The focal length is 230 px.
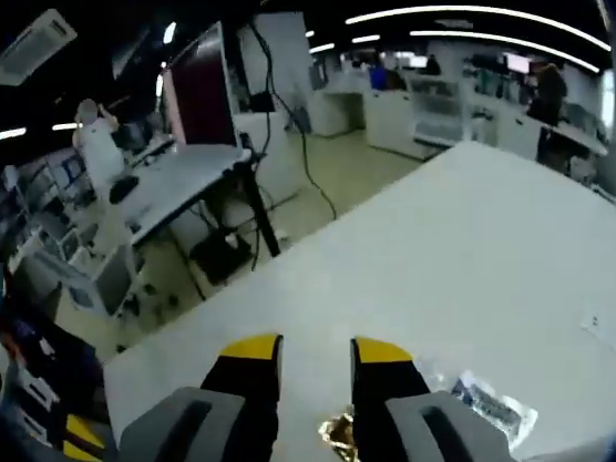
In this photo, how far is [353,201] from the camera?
1.82 m

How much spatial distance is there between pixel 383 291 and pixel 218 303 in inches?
9.03

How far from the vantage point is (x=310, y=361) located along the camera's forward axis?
226 millimetres

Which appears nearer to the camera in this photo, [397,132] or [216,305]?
[216,305]

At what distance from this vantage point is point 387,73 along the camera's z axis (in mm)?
2029

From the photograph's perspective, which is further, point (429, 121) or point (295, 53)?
point (295, 53)

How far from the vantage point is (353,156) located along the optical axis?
8.196 ft

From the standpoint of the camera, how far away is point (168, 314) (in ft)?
3.89

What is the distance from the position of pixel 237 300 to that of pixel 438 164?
22.34 inches

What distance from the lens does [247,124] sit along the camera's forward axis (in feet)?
5.18

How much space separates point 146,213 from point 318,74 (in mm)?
3471

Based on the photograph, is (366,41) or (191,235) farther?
(366,41)

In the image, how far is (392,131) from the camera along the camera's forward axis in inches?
87.32

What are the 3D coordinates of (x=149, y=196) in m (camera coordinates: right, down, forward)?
(-0.299, -0.064, 0.365)

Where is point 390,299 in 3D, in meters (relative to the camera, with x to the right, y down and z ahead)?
(0.101, 0.085, 0.268)

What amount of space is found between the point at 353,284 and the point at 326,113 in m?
3.05

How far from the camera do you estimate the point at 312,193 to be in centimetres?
200.3

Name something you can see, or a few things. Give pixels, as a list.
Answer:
- brown packet [336, 432]
